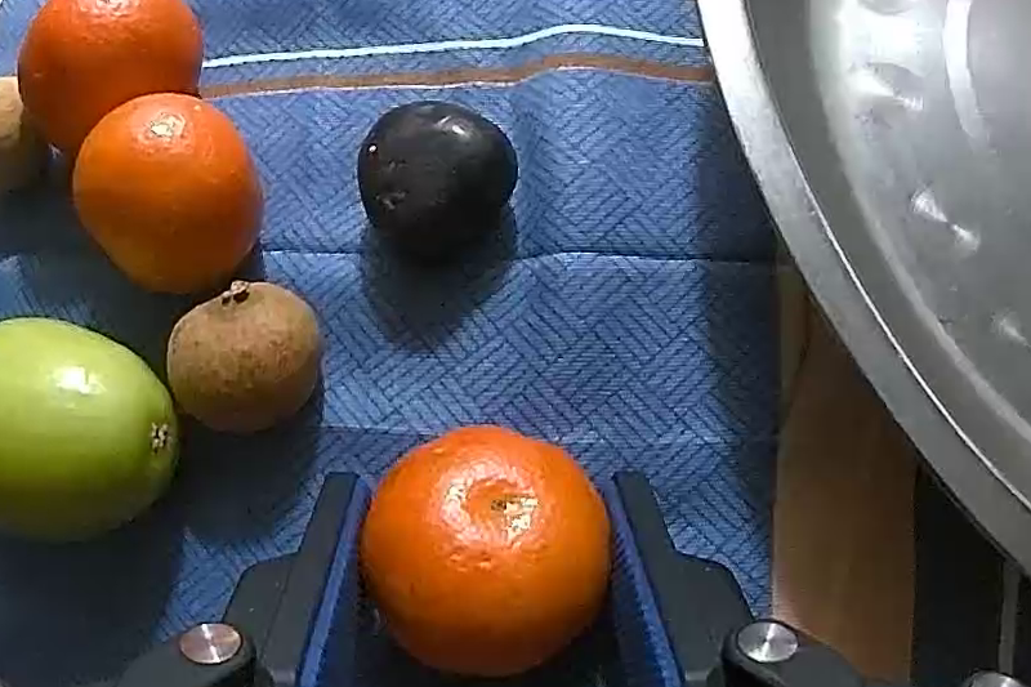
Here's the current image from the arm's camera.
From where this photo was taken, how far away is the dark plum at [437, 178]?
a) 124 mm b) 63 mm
a) 124 mm
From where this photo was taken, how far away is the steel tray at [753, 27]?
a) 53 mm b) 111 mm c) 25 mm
b) 111 mm
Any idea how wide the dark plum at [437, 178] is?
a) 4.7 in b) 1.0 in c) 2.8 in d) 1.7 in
b) 1.0 in
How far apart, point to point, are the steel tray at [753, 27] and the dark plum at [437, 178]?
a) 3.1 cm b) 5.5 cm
b) 5.5 cm
